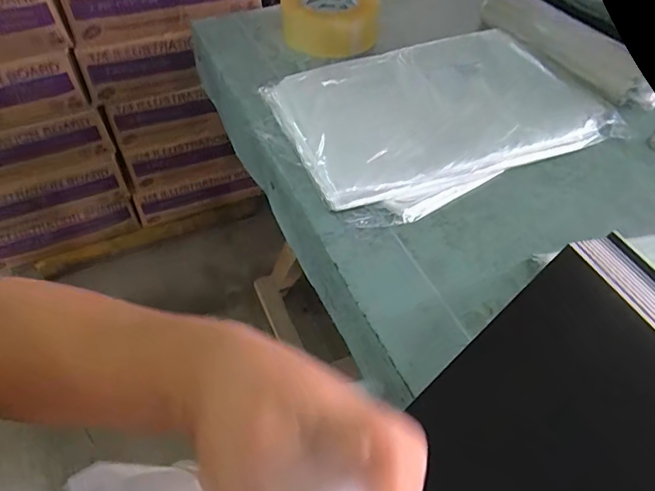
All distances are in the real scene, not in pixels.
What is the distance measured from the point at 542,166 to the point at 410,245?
0.20 metres

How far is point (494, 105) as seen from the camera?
560mm

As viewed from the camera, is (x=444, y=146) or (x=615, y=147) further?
(x=615, y=147)

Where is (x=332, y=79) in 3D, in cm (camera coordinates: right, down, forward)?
(0.6, -20.5, 58.5)

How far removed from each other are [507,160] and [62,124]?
1037mm

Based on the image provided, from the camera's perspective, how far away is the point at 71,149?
1155 mm

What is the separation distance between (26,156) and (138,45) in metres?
0.38

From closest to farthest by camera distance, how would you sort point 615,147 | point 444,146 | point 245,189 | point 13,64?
point 444,146 → point 615,147 → point 13,64 → point 245,189

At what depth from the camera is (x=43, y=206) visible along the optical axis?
1.23 m

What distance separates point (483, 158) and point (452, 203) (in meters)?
0.07

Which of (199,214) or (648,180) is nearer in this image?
(648,180)

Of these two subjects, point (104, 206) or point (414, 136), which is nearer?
point (414, 136)

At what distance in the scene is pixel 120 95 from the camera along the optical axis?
3.808 feet

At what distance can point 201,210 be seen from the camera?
57.93 inches

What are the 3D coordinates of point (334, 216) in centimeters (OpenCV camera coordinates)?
(0.6, -2.8, 44.8)

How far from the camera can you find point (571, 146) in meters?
0.54

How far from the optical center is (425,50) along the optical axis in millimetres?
649

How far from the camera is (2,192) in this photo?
45.35 inches

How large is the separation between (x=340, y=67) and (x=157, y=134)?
803 millimetres

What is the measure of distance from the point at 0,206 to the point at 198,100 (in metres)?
0.56

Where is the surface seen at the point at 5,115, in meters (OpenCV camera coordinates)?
(-0.713, -0.287, 1.046)

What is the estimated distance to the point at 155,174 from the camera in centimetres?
130.0

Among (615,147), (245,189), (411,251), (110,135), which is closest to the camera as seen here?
(411,251)
